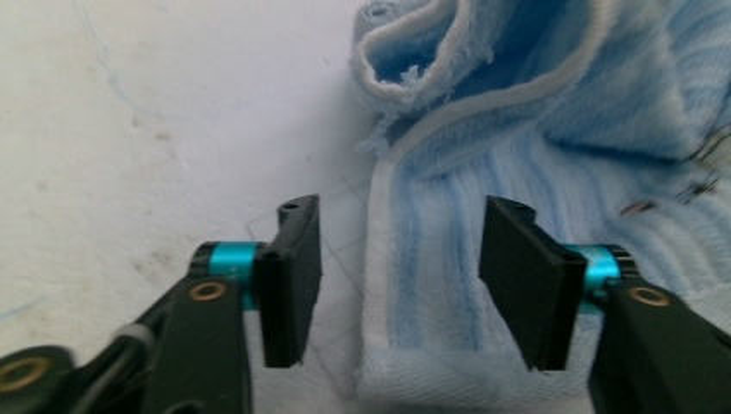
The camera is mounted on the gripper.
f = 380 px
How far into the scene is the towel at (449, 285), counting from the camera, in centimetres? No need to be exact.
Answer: 10 centimetres
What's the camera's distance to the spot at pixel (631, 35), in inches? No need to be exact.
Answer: 5 inches
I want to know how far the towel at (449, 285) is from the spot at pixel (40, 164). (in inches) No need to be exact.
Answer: 6 inches
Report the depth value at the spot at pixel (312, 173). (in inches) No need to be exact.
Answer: 6 inches
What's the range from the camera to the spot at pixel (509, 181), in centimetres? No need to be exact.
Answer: 12 centimetres
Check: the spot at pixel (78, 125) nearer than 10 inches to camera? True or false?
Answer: True
